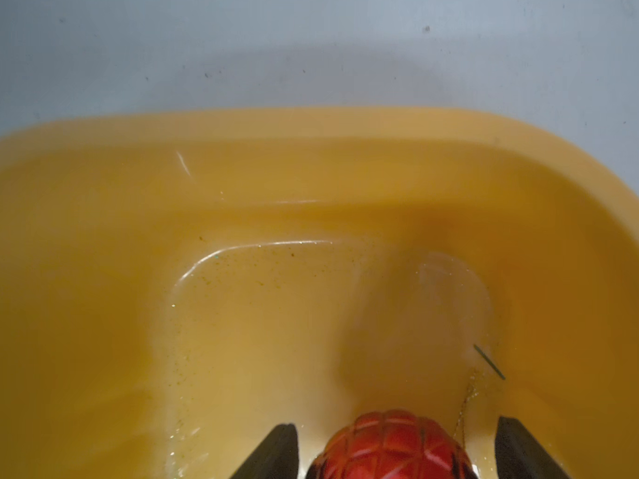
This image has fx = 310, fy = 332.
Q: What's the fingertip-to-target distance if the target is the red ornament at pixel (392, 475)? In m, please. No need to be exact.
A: 0.02 metres
